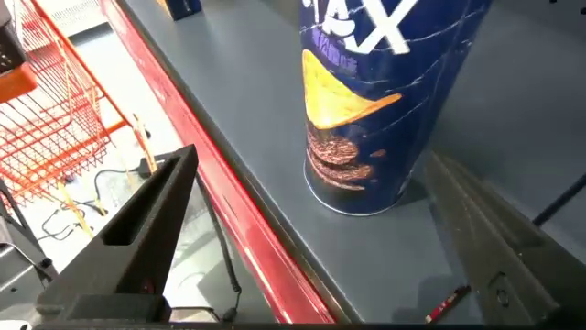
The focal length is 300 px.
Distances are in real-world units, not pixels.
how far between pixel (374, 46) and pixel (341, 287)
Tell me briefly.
They're about 125 mm apart.

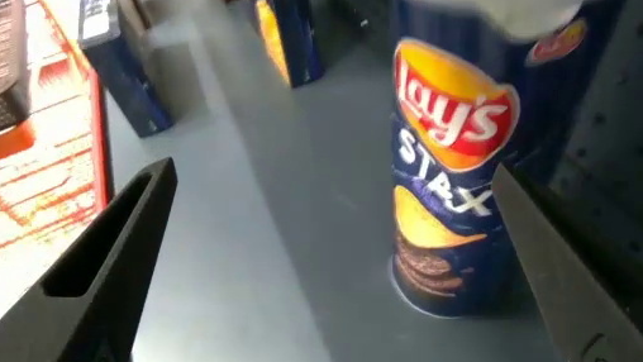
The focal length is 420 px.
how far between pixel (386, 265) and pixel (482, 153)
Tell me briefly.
They're about 151 mm apart.

